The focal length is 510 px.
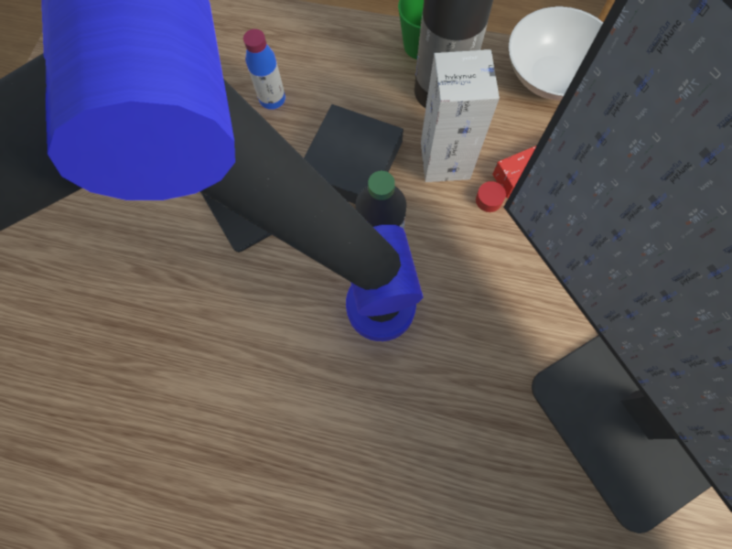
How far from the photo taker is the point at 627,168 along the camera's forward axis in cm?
42.1

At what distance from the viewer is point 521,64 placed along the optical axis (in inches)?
32.43

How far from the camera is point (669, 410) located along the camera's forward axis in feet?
1.80

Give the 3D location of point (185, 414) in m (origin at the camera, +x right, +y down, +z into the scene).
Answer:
(-0.239, 0.186, 0.674)

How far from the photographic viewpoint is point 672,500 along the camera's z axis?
2.040 ft

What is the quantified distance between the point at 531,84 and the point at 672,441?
52.8cm

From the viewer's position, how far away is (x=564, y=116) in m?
0.46

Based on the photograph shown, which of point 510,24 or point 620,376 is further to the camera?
point 510,24

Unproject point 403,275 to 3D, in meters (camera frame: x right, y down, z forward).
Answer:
(0.038, 0.001, 0.526)

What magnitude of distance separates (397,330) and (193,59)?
50.3cm

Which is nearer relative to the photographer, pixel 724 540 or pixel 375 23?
pixel 724 540

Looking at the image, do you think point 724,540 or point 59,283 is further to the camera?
point 59,283

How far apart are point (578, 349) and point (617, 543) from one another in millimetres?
235

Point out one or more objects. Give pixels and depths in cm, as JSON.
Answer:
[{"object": "cap", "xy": [490, 197], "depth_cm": 74.1}, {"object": "bowl", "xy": [551, 48], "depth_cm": 84.0}, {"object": "box", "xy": [352, 149], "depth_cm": 75.2}, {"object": "monitor", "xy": [642, 255], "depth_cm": 45.9}]

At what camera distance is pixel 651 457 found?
2.090ft

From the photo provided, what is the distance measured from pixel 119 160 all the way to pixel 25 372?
0.63 m

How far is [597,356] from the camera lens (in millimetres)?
678

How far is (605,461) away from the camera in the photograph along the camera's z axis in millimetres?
637
